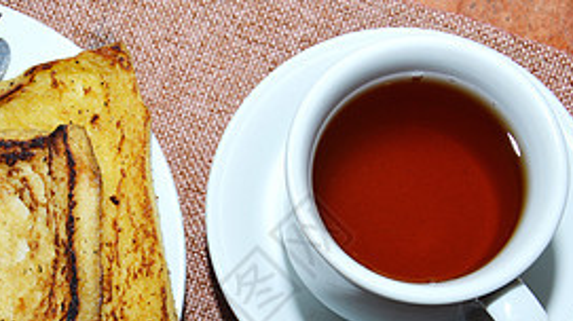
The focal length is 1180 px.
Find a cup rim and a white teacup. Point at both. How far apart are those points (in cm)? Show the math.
Cup rim: at (472, 79), depth: about 39.3 cm
White teacup: at (478, 288), depth: about 37.2 cm
Offset in the image plane: about 7.0 cm
Depth offset = 39.3 - 37.2 = 2.1 cm
Total distance = sqrt(offset in the image plane^2 + depth offset^2) = sqrt(7.0^2 + 2.1^2) = 7.3 cm
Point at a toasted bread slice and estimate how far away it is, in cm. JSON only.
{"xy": [125, 195], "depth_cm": 44.5}
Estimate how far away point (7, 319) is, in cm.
44.5
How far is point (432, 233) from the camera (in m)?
0.40
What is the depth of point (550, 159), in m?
0.38
